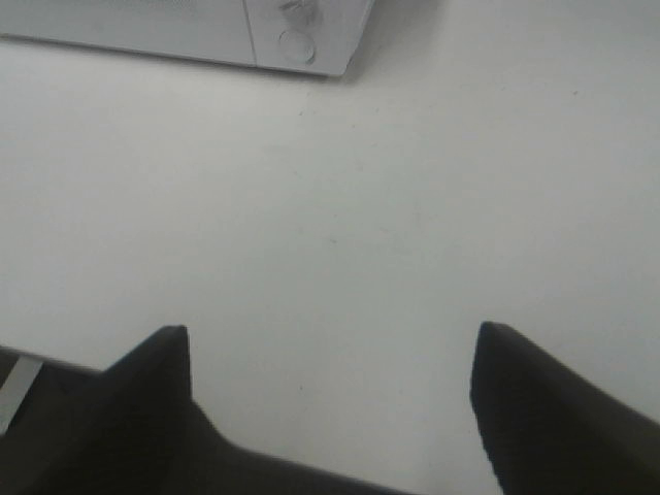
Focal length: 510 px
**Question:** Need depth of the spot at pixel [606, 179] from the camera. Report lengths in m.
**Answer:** It's roughly 0.441 m from the lens.

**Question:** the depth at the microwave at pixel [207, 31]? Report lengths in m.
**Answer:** Looks like 0.508 m.

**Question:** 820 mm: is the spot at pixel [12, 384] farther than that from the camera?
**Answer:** No

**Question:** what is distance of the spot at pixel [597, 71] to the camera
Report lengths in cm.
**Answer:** 51.8 cm from the camera.

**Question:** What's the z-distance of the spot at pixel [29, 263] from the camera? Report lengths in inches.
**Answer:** 17.0 in, roughly.

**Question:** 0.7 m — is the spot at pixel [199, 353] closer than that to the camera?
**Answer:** Yes

